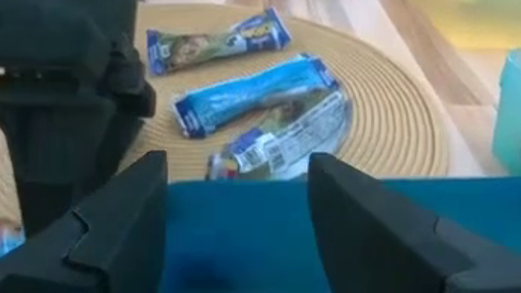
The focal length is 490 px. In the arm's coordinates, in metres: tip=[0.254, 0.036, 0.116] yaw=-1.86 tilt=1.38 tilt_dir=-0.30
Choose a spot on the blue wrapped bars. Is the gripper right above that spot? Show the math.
Blue wrapped bars: pixel (255, 93)
Spot straight below the gripper: below the picture
Gap right in the picture ≈ 0.037 m
Gap up in the picture ≈ 0.221 m
Picture right, in the arm's axes = (cos(yaw), sin(yaw)) = (cos(-1.86), sin(-1.86)) = (-0.285, -0.958)
Picture up, in the arm's axes = (-sin(yaw), cos(yaw)) = (0.958, -0.285)
Move = gap right × picture right + gap up × picture up = 0.037 × (-0.285, -0.958) + 0.221 × (0.958, -0.285) = (0.201, -0.098) m
Goal = tip + move = (0.254, 0.036) + (0.201, -0.098) = (0.455, -0.062) m
Distance to move = √(0.201² + (-0.098)²) = 0.224 m
Lined up (within 0.02 m)? 0.224 ≥ 0.02, so no
